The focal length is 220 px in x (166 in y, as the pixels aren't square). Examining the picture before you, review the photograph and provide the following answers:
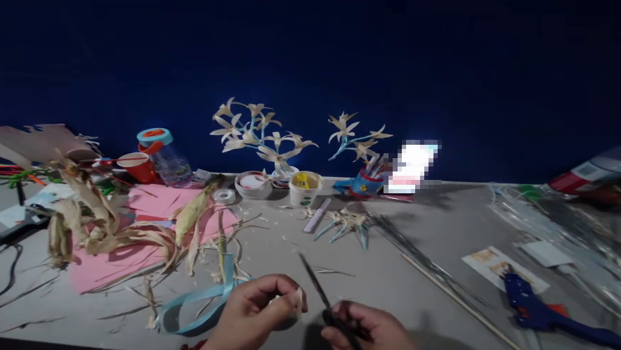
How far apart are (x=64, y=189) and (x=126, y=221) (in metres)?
0.259

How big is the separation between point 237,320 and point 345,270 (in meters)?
0.258

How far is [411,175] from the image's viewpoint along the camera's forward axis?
0.608 m

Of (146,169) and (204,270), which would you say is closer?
(204,270)

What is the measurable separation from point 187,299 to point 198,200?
0.259 meters

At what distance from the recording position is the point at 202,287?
1.057 feet

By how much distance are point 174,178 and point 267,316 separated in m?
0.458

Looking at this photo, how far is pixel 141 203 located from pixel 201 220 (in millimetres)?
164

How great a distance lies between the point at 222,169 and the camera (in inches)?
22.97

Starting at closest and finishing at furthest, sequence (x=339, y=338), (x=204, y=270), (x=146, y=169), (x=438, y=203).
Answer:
(x=339, y=338) → (x=204, y=270) → (x=146, y=169) → (x=438, y=203)

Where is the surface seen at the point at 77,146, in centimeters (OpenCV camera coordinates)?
(-55.6, -9.7, 44.2)

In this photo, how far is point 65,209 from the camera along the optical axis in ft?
1.222

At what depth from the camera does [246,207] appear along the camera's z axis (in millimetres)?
493

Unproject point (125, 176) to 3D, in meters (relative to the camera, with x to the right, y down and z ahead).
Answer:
(-0.508, 0.001, 0.522)

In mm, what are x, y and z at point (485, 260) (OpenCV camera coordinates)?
(322, 218, 464)

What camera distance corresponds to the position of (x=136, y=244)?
0.353m

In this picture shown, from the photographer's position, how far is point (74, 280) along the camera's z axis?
290 mm

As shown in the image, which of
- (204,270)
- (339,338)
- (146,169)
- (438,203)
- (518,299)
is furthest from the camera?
(438,203)

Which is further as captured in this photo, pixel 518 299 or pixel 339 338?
pixel 518 299

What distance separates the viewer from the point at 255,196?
0.509m

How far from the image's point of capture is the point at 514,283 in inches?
16.41

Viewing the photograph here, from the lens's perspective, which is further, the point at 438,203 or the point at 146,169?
the point at 438,203

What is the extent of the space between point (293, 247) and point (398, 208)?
279 mm
